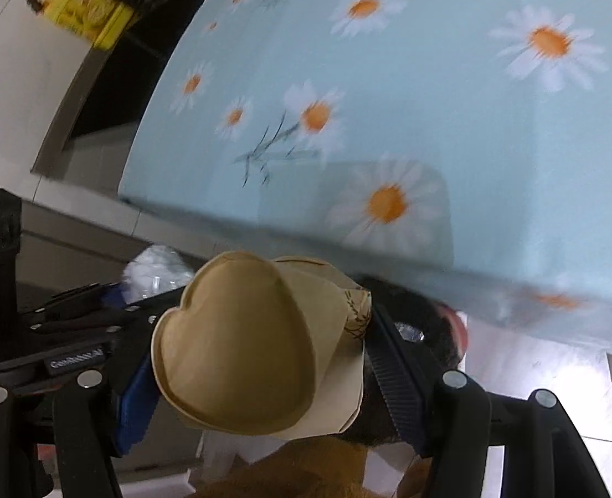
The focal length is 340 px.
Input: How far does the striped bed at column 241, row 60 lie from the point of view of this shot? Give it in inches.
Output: No striped bed visible
